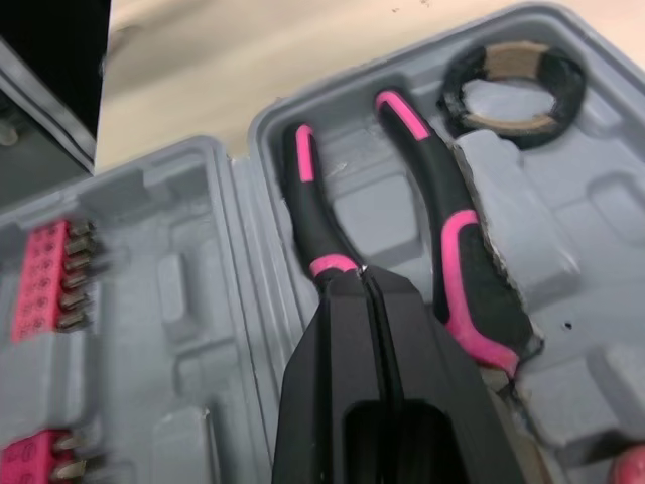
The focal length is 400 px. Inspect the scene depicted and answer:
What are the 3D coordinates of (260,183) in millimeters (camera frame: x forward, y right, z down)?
(135, -22, -20)

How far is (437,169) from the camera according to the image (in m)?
0.120

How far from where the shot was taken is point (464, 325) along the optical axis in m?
0.094

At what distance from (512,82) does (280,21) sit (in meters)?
0.130

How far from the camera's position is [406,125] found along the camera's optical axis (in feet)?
0.430

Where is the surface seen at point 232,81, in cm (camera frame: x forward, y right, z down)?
(19.6, -4.6, -8.0)

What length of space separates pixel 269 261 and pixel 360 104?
0.073 metres

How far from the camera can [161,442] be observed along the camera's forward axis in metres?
0.102

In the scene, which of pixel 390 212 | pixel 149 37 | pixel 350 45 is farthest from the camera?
pixel 149 37

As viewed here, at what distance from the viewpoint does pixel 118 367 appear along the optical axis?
125 millimetres

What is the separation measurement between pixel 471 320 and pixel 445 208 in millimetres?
34

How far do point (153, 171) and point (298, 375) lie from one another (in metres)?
0.117

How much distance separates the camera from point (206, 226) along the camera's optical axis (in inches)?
5.61

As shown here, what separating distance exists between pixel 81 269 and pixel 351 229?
0.329ft

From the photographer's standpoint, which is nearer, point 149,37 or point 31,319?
point 31,319

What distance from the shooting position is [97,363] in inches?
4.91

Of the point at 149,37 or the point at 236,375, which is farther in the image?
the point at 149,37

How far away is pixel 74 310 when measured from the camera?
13.5cm

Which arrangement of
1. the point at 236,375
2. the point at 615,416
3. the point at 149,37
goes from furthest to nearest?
the point at 149,37 > the point at 236,375 > the point at 615,416

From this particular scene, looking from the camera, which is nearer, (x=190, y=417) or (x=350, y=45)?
(x=190, y=417)

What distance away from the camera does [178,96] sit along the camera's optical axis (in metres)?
0.201

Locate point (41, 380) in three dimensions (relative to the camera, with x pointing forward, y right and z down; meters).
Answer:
(0.117, -0.084, 0.041)

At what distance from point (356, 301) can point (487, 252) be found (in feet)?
0.157
